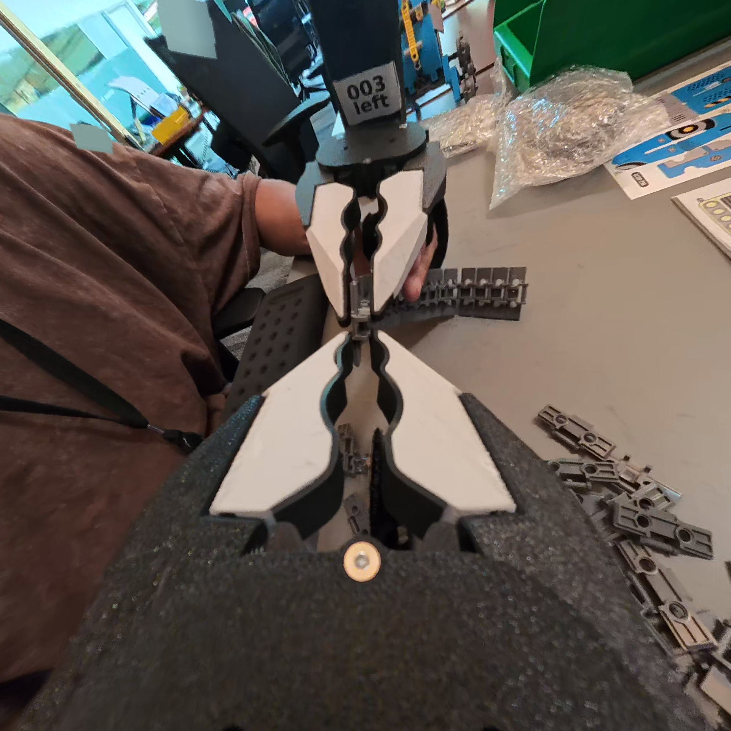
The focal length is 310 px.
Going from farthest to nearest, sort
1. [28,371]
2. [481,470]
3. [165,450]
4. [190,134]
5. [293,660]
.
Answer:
[190,134]
[165,450]
[28,371]
[481,470]
[293,660]

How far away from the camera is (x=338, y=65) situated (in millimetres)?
179

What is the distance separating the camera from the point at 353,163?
190 millimetres

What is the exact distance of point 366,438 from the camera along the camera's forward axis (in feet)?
0.79

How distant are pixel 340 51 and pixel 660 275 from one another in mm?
240

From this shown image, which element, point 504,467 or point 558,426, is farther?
point 558,426

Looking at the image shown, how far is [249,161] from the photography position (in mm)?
2886

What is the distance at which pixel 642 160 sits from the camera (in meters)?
0.26

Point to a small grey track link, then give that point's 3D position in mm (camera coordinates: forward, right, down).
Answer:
(361, 316), at (140, -2, -22)

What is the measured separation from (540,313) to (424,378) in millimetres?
173

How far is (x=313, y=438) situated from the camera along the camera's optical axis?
0.262 ft

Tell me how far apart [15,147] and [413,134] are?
1.131ft

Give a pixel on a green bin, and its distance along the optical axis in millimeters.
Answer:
(632, 35), 279 millimeters

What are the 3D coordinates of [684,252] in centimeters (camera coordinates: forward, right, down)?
(20.2, 21.0, -7.4)

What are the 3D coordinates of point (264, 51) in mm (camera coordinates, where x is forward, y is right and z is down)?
(2433, -802, -2490)

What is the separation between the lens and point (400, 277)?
148 millimetres

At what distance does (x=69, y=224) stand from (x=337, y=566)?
1.248 ft

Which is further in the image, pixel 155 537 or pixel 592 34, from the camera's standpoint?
pixel 592 34

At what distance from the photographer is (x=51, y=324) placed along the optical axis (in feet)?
0.85
